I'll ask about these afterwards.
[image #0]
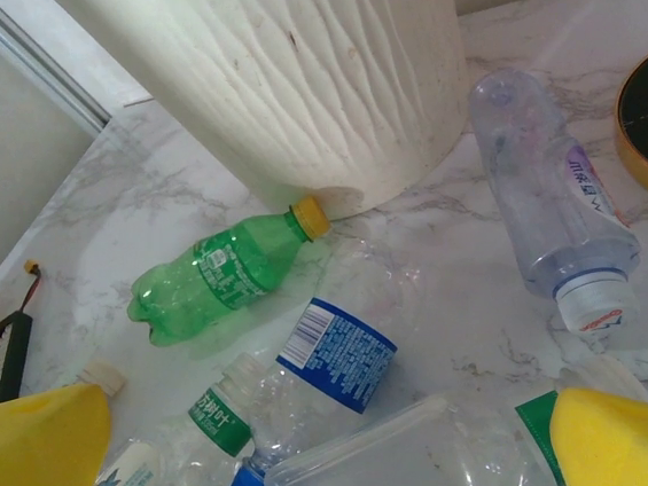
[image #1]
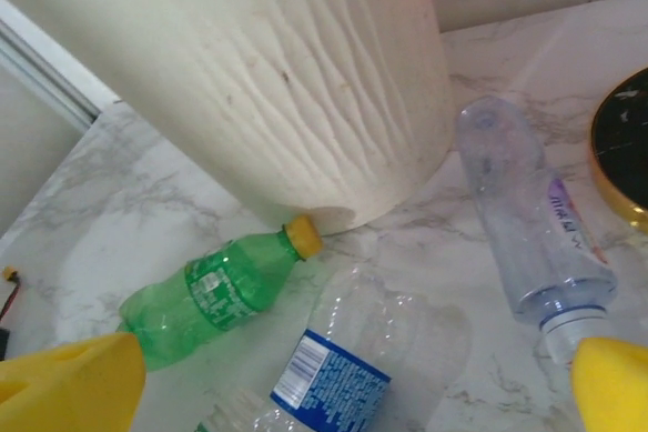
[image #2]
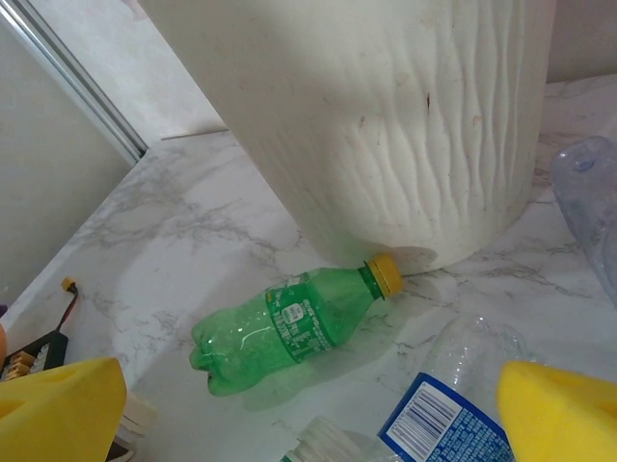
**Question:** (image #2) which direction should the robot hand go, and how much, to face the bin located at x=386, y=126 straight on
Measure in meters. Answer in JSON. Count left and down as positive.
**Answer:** {"left_m": -0.038, "down_m": -0.040}

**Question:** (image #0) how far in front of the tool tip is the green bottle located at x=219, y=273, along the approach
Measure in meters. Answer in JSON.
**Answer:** {"result_m": 0.203}

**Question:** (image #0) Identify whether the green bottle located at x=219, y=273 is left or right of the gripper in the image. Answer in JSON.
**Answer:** {"result": "left"}

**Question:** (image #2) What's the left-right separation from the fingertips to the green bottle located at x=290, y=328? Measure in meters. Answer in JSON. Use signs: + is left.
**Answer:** {"left_m": 0.014}

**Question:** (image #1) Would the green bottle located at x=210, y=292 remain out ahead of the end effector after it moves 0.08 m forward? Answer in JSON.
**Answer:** {"result": true}

